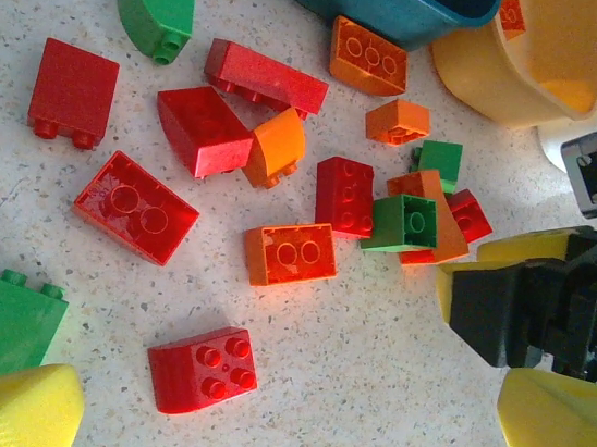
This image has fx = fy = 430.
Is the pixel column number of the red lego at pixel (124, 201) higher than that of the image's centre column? No
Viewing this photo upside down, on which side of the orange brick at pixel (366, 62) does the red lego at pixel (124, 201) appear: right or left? Right
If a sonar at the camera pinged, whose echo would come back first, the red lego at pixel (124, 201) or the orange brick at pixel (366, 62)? The red lego
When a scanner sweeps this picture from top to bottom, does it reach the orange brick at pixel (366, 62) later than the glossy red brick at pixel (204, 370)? No
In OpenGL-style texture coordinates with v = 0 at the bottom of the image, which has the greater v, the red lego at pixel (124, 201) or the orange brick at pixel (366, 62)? The orange brick
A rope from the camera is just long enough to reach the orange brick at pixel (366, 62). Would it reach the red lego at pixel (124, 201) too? Yes
